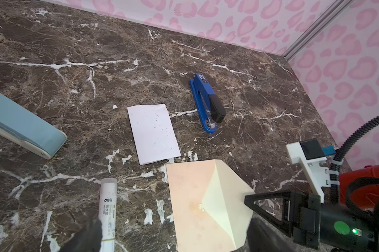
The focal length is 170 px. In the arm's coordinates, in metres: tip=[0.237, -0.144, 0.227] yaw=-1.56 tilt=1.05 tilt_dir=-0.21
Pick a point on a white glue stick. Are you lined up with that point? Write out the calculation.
White glue stick: pixel (107, 216)
Where the gripper would land, going straight down: (122, 238)
Error right in the picture ≈ -0.028 m
Error up in the picture ≈ 0.025 m
Picture right, in the arm's axes = (cos(yaw), sin(yaw)) = (cos(-1.56), sin(-1.56)) = (0.011, -1.000)
Picture up, in the arm's axes = (-sin(yaw), cos(yaw)) = (1.000, 0.011)
Move = error right × picture right + error up × picture up = -0.028 × (0.011, -1.000) + 0.025 × (1.000, 0.011) = (0.025, 0.028) m
Target = tip + move = (0.237, -0.144) + (0.025, 0.028) = (0.262, -0.116) m
Length of the move = √(0.025² + 0.028²) = 0.038 m
Lined up (within 0.02 m)? 0.038 ≥ 0.02, so no
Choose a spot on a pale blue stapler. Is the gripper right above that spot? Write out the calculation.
Pale blue stapler: pixel (3, 114)
Where the gripper would land, going straight down: (122, 238)
Error right in the picture ≈ -0.184 m
Error up in the picture ≈ 0.135 m
Picture right, in the arm's axes = (cos(yaw), sin(yaw)) = (cos(-1.56), sin(-1.56)) = (0.011, -1.000)
Picture up, in the arm's axes = (-sin(yaw), cos(yaw)) = (1.000, 0.011)
Move = error right × picture right + error up × picture up = -0.184 × (0.011, -1.000) + 0.135 × (1.000, 0.011) = (0.133, 0.185) m
Target = tip + move = (0.237, -0.144) + (0.133, 0.185) = (0.370, 0.041) m
Length of the move = √(0.133² + 0.185²) = 0.228 m
Lined up (within 0.02 m)? 0.228 ≥ 0.02, so no
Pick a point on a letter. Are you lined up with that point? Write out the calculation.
Letter: pixel (152, 133)
Where the gripper would land, going straight down: (122, 238)
Error right in the picture ≈ 0.034 m
Error up in the picture ≈ 0.176 m
Picture right, in the arm's axes = (cos(yaw), sin(yaw)) = (cos(-1.56), sin(-1.56)) = (0.011, -1.000)
Picture up, in the arm's axes = (-sin(yaw), cos(yaw)) = (1.000, 0.011)
Move = error right × picture right + error up × picture up = 0.034 × (0.011, -1.000) + 0.176 × (1.000, 0.011) = (0.176, -0.032) m
Target = tip + move = (0.237, -0.144) + (0.176, -0.032) = (0.413, -0.176) m
Length of the move = √(0.176² + (-0.032)²) = 0.179 m
Lined up (within 0.02 m)? 0.179 ≥ 0.02, so no
